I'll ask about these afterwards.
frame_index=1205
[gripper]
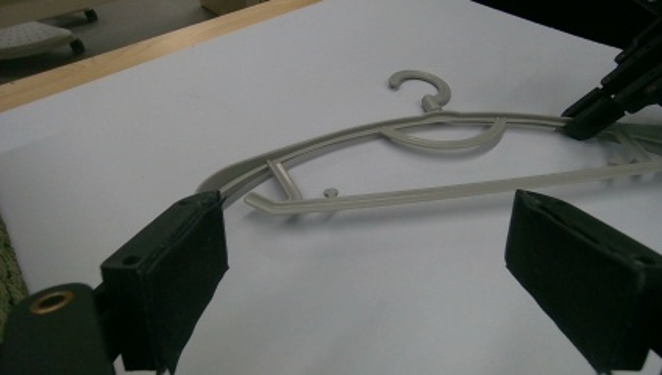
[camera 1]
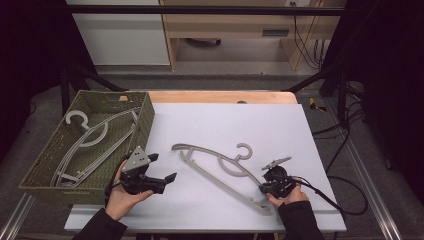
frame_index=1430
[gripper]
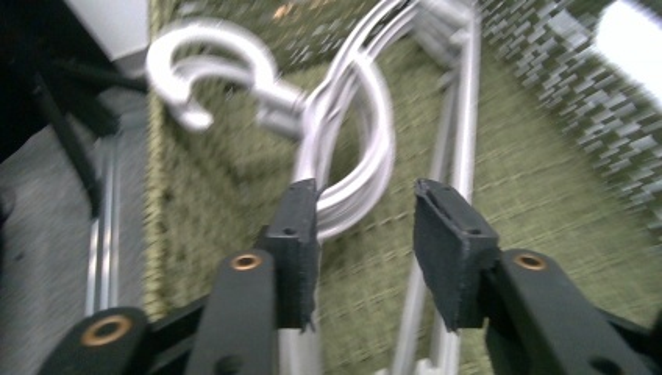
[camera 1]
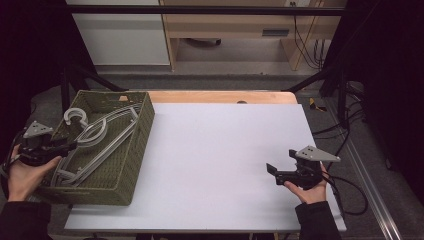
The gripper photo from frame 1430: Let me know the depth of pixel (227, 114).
The scene depth at pixel (227, 114) is 31.2 centimeters.
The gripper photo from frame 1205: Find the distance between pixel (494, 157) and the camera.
From the lens, pixel (494, 157) is about 29.0 centimeters away.
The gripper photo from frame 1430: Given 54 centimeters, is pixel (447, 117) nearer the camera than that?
Yes.
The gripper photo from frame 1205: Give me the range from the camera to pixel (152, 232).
The range from the camera to pixel (152, 232) is 7.3 centimeters.
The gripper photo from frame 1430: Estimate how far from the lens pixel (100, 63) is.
The distance between the camera and pixel (100, 63) comes out to 105.4 centimeters.
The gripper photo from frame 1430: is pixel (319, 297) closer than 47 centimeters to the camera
Yes.
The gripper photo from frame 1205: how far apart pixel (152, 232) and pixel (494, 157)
A string stretched from pixel (152, 232) to pixel (494, 157) would measure 28.3 centimeters.
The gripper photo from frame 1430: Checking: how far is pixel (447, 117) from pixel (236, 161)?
The distance separating pixel (447, 117) and pixel (236, 161) is roughly 17.8 centimeters.
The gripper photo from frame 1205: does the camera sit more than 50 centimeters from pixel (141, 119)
No.
